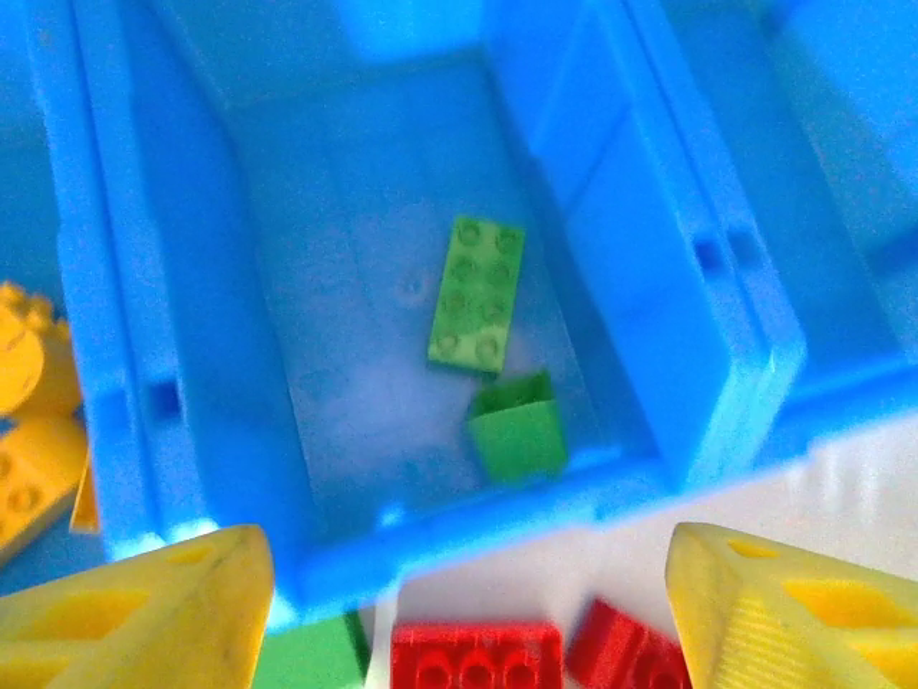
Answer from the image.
In top-left-origin pixel coordinates, is the y of the long green brick at (476,293) minus the y of the smaller green brick at (518,439) negative or positive?
[1] positive
[2] negative
[2] negative
After rotating the image 180 degrees, would the smaller green brick at (518,439) be shown lower than the long green brick at (476,293)?
[1] no
[2] yes
[1] no
